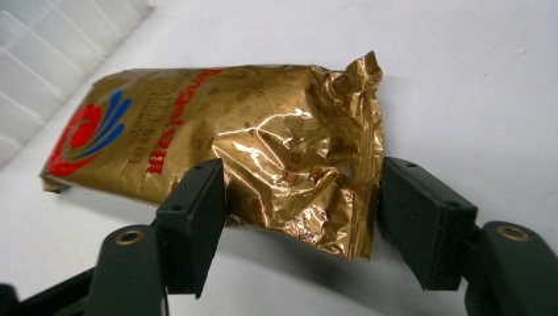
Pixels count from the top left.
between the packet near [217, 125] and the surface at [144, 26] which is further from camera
The surface at [144, 26].

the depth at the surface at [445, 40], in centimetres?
14.5 cm.

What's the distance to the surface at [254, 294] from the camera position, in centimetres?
11.1 cm.

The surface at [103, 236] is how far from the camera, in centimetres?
15.0 cm.

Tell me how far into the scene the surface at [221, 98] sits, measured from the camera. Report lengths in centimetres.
13.4 cm.

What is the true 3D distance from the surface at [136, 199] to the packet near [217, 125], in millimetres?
52 mm.

